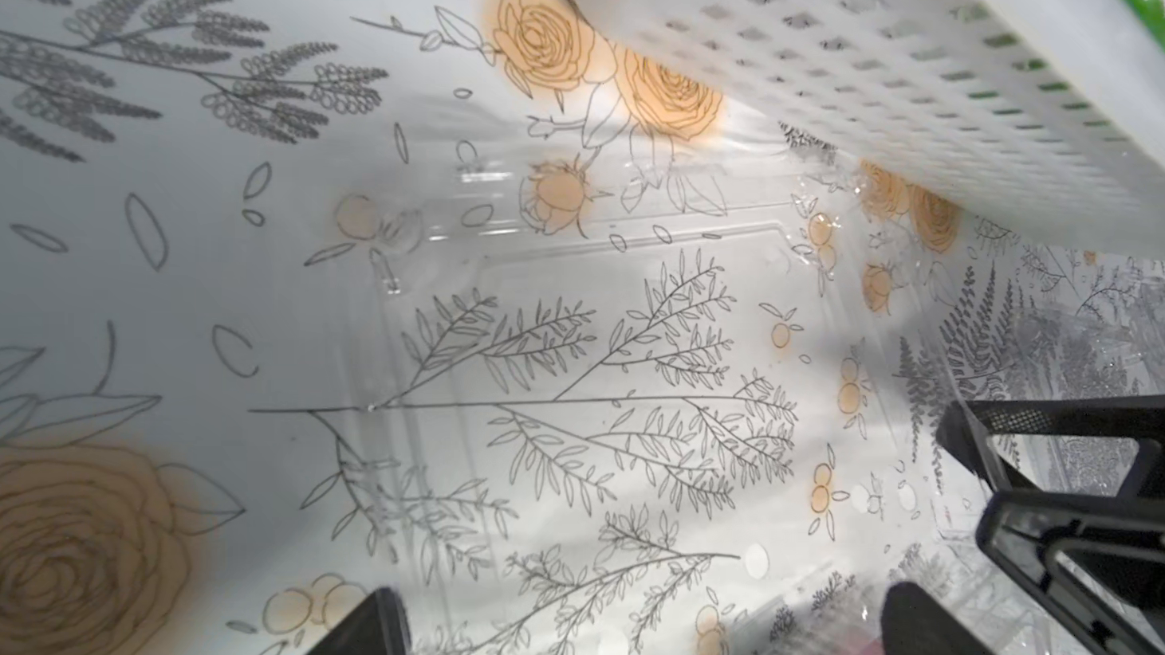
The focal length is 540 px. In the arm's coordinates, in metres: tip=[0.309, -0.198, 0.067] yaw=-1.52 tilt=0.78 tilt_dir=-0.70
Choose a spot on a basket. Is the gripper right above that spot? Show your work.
Basket: at (1005, 85)
Going straight down, the gripper lands at: (527, 529)
Offset right in the image ≈ 0.063 m
Offset up in the image ≈ 0.092 m
Image right, in the arm's axes = (cos(yaw), sin(yaw)) = (cos(-1.52), sin(-1.52)) = (0.051, -0.999)
Image up, in the arm's axes = (-sin(yaw), cos(yaw)) = (0.999, 0.051)
Move = offset right · image right + offset up · image up = 0.063 · (0.051, -0.999) + 0.092 · (0.999, 0.051) = (0.095, -0.058) m
Goal = tip + move = (0.309, -0.198) + (0.095, -0.058) = (0.404, -0.256) m
Distance to move = √(0.095² + (-0.058)²) = 0.111 m
Lined up (within 0.02 m)? 0.111 ≥ 0.02, so no
